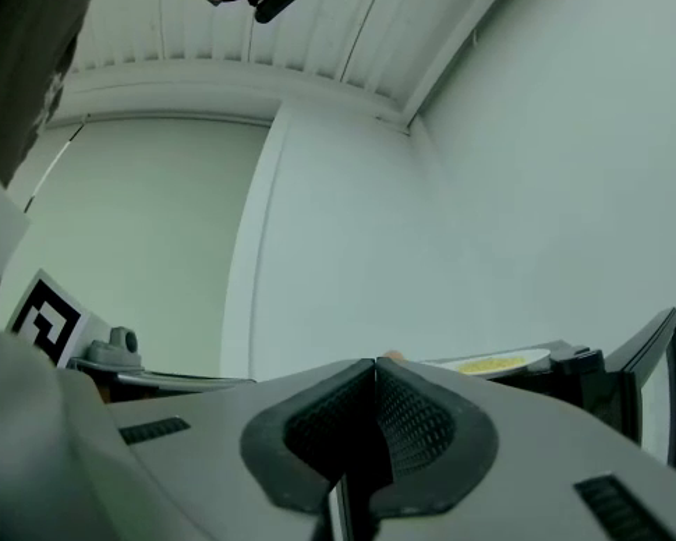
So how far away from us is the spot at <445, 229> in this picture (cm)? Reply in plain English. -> From where the picture was taken, the spot at <445, 229> is about 107.7 cm away.
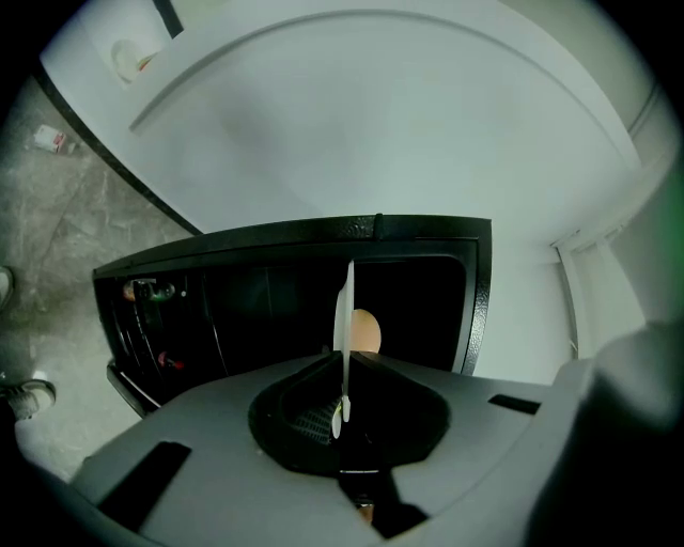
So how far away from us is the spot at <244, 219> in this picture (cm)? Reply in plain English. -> From where the picture was taken, the spot at <244, 219> is about 62.8 cm away.
